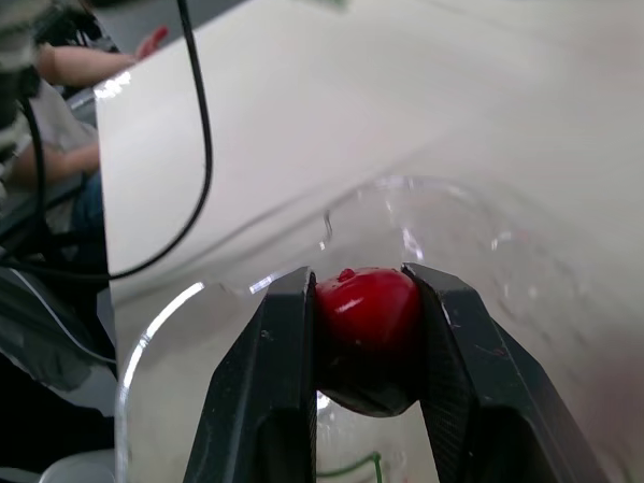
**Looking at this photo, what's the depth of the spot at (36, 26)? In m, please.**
0.215 m

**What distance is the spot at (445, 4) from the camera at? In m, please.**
0.419 m

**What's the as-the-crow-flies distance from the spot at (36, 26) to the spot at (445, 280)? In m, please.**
0.245 m

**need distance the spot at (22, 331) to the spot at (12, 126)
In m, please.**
0.832 m

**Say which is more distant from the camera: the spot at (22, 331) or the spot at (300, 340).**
the spot at (22, 331)

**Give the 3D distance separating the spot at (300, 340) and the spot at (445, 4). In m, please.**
0.451 m

